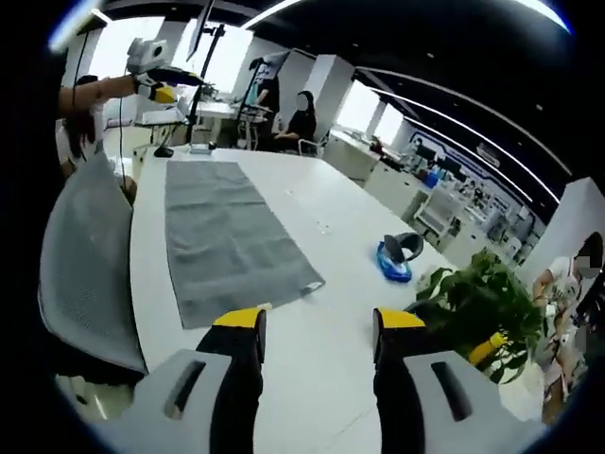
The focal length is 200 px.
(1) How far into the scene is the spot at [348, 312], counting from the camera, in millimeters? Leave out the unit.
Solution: 426
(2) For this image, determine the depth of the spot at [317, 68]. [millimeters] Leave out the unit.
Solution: 3847
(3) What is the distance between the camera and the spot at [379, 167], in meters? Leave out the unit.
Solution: 2.862
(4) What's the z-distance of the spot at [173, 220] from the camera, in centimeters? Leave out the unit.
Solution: 43.3
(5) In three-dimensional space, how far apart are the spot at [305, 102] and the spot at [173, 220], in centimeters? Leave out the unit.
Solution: 237.7
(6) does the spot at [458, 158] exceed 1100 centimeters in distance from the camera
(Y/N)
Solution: N
